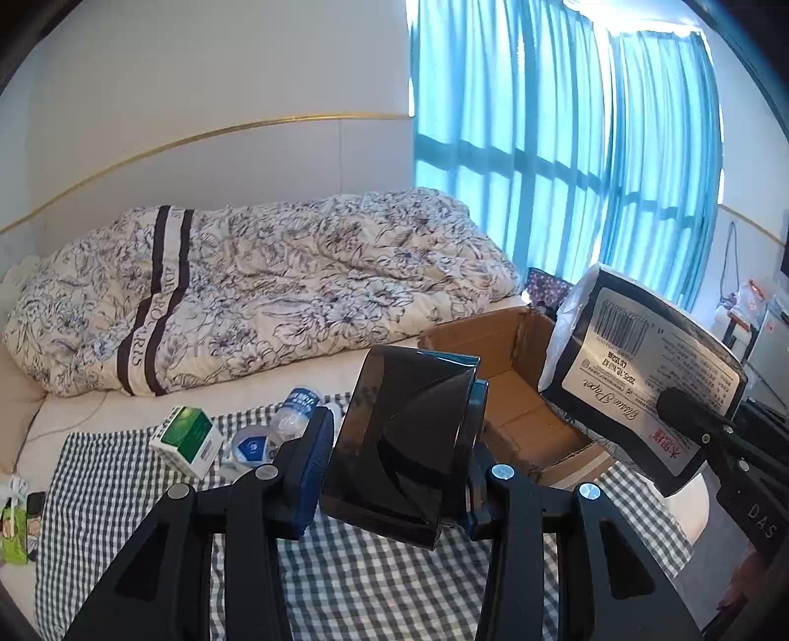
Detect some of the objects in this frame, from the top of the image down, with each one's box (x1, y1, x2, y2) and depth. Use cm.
- floral quilt: [4, 188, 518, 396]; 65.6 cm
- open cardboard box: [418, 307, 614, 489]; 43.4 cm
- plastic water bottle: [270, 386, 321, 441]; 41.8 cm
- green and white box: [149, 406, 223, 479]; 35.5 cm

